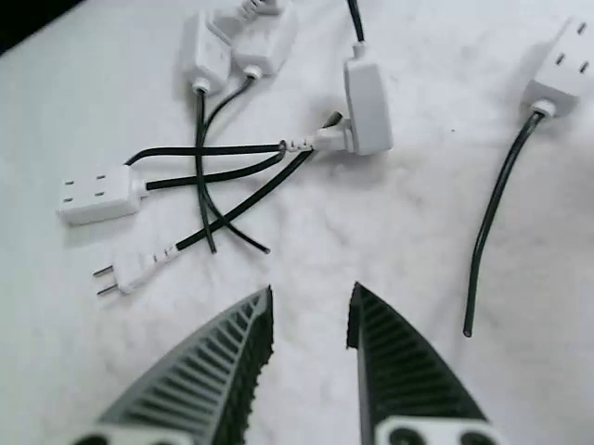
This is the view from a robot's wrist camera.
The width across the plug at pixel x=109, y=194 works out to 2.9 cm.
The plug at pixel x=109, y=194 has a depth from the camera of 26.0 cm.
